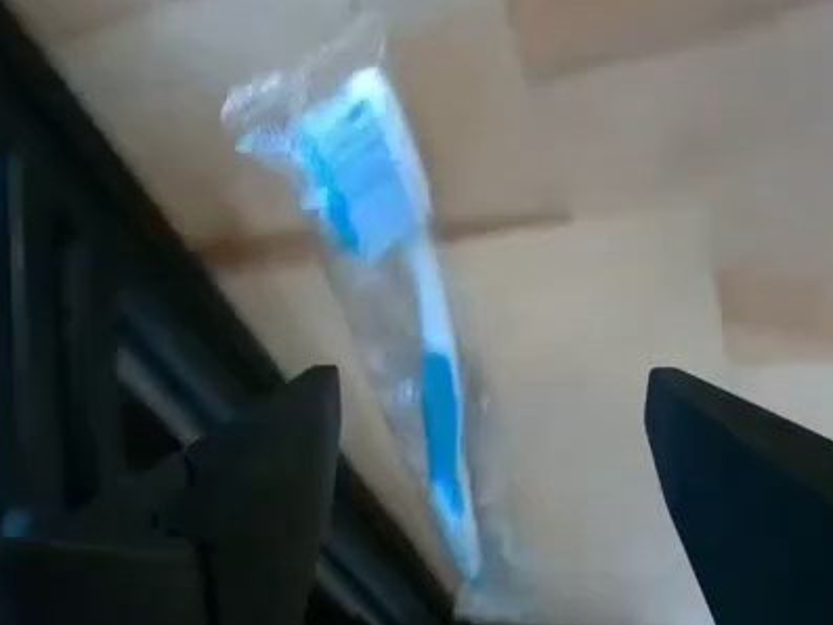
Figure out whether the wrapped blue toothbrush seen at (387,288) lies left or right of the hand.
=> Left
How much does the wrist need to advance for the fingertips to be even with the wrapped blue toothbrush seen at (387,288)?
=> 31 mm
